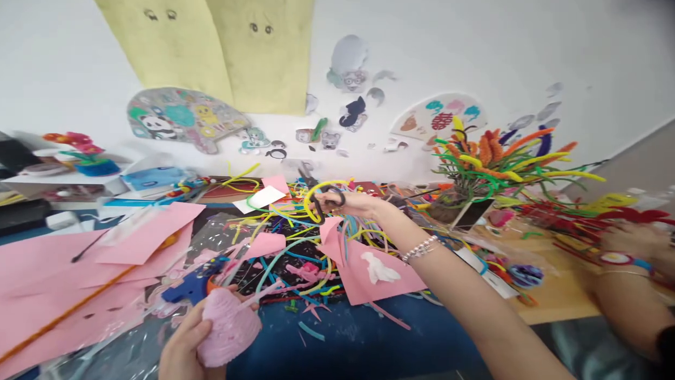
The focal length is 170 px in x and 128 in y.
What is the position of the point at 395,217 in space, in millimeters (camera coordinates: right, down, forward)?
(90, 58, 280)

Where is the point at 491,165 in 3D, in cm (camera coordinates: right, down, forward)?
(37.5, -8.0, 46.0)

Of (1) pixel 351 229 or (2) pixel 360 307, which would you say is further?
(1) pixel 351 229

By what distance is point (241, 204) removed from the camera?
1.561 feet

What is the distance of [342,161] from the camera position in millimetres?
654

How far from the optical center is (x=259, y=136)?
53.5 centimetres

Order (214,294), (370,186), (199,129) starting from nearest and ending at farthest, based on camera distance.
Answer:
(214,294) → (199,129) → (370,186)

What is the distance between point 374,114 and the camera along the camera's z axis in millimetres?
551

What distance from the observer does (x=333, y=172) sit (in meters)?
0.680

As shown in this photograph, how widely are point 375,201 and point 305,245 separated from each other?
0.228 metres

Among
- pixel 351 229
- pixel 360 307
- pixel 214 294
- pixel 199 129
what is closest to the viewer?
pixel 214 294

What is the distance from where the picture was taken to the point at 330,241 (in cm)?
39.5

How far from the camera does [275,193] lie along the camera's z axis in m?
0.525

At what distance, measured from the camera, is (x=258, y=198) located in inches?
19.72

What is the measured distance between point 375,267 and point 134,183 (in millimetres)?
685

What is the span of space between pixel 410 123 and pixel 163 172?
0.810 m

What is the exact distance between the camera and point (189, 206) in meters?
0.427

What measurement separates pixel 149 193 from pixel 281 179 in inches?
14.92

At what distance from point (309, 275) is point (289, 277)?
4.8cm

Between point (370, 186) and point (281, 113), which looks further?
point (370, 186)

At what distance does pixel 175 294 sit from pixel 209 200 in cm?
34.1

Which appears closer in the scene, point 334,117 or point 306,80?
point 306,80

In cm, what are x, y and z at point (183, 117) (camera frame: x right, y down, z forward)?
(-43.2, -27.1, 44.8)
